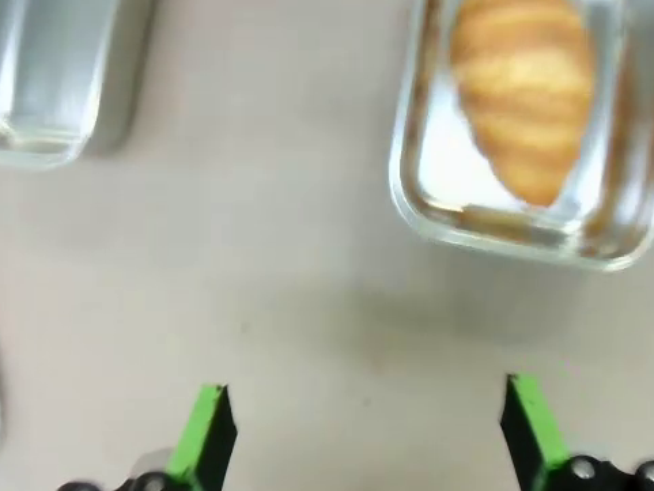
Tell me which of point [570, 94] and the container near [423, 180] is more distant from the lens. The container near [423, 180] is the more distant one.
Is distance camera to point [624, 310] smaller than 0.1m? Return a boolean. false
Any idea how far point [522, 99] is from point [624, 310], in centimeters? Approximately 15cm.
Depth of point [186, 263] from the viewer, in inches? The depth is 11in.
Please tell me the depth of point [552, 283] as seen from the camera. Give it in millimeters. 251mm.
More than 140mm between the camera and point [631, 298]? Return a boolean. true
